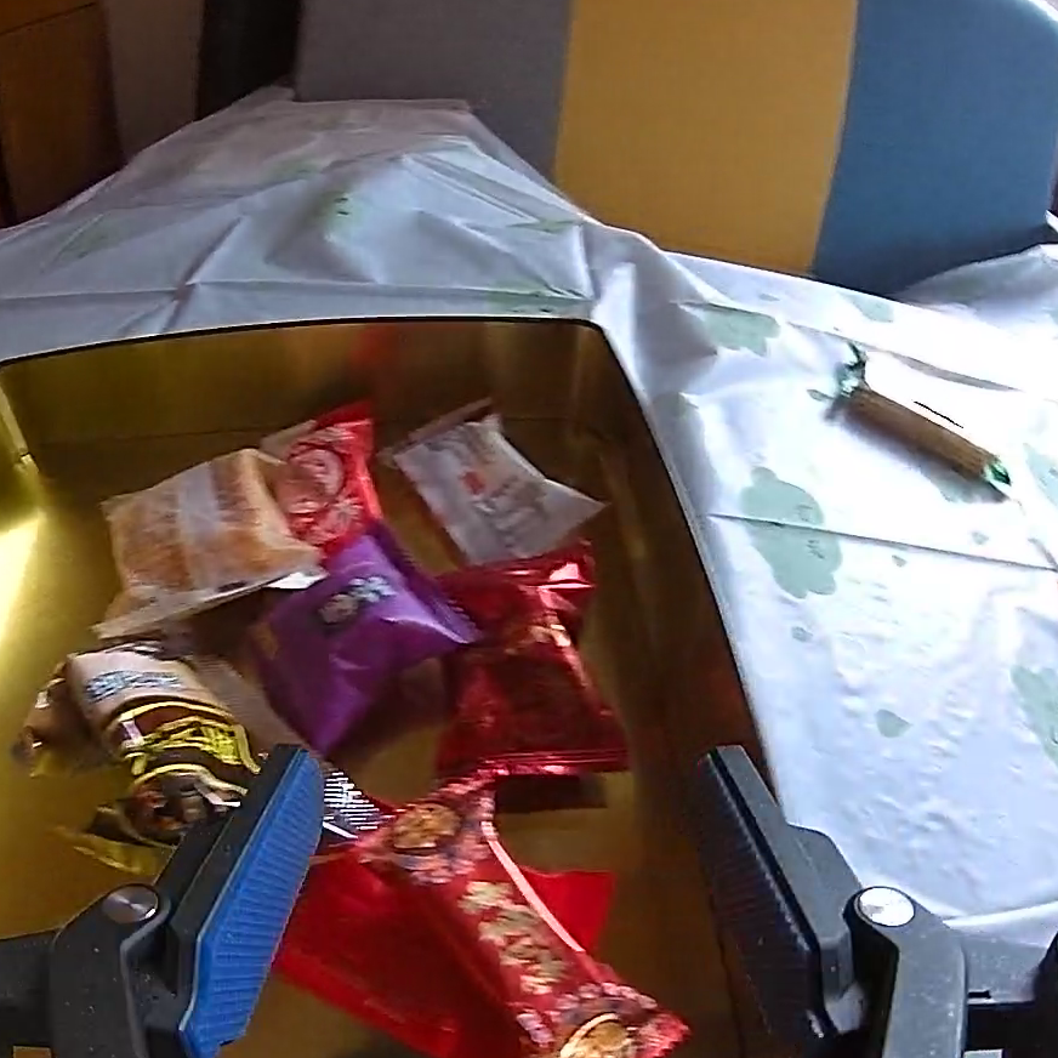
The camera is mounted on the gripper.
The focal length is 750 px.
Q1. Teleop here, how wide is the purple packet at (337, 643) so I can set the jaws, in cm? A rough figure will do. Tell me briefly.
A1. In reality, the purple packet at (337, 643) is 4 cm wide.

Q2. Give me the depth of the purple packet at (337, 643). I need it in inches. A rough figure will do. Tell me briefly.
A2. The distance from the camera to the purple packet at (337, 643) is 8 in.

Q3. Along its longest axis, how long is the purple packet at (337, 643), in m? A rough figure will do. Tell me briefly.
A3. The estimated length of the purple packet at (337, 643) is 0.06 m.

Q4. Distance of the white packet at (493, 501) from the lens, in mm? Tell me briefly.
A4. The white packet at (493, 501) is at a depth of 258 mm.

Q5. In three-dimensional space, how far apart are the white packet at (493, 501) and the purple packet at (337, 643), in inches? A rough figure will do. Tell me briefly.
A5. distance from the white packet at (493, 501) to the purple packet at (337, 643) is roughly 3 in

